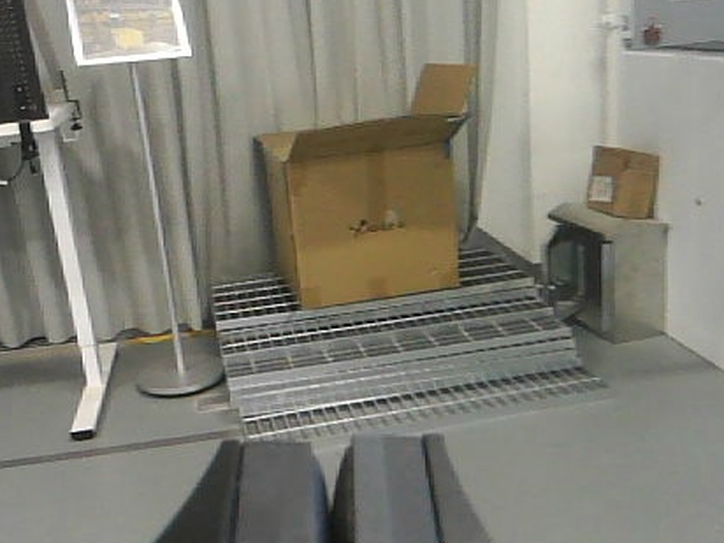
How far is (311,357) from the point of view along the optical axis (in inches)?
93.55

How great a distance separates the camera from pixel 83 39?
2.24m

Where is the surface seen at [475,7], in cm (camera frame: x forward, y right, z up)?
(292.1, 37.6, 87.8)

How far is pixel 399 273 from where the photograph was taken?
8.356 ft

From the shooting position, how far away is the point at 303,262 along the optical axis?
2.47m

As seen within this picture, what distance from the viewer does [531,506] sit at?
1.86 meters

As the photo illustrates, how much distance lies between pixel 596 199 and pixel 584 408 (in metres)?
0.77

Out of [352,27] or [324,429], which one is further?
[352,27]

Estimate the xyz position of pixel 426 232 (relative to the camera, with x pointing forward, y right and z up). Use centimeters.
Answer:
(253.6, 18.7, 11.3)

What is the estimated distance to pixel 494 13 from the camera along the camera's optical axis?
296.6cm

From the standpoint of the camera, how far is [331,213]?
245.2 cm

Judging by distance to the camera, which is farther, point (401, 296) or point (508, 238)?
point (508, 238)

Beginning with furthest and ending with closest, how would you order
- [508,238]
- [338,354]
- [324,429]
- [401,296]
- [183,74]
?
1. [508,238]
2. [183,74]
3. [401,296]
4. [338,354]
5. [324,429]

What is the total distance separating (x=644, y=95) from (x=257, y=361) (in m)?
1.41

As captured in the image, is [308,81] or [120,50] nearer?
[120,50]

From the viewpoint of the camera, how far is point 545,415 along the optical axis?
225.7 cm

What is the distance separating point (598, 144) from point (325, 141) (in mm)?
1170

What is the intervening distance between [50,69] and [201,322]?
961 millimetres

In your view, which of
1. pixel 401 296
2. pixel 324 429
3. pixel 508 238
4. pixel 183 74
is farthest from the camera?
pixel 508 238

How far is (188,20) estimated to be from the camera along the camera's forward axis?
9.163 ft

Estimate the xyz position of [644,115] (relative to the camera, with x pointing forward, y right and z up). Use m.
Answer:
(2.681, 0.853, 0.474)

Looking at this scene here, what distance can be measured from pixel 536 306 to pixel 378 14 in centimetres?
113.7

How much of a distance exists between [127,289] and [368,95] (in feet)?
3.52
